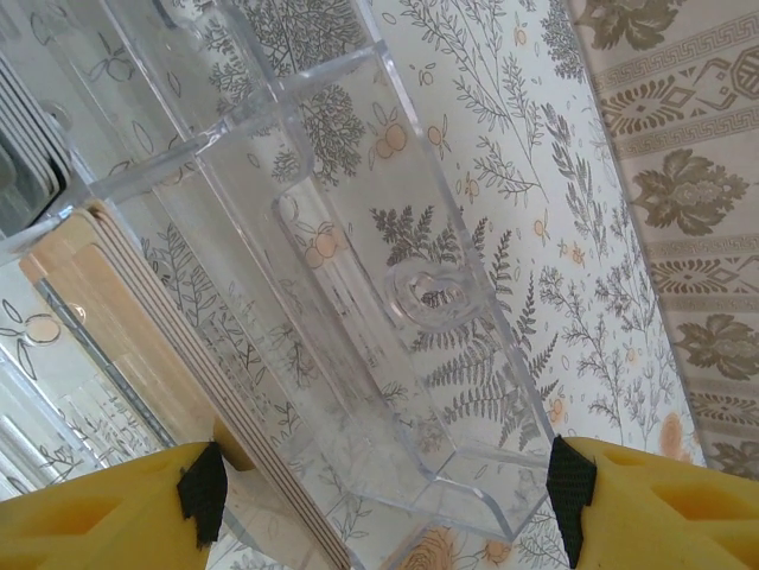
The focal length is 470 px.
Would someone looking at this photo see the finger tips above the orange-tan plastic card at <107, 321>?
no
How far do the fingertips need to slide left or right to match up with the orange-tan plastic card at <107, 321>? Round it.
left 2 in
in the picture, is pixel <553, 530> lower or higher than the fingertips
lower
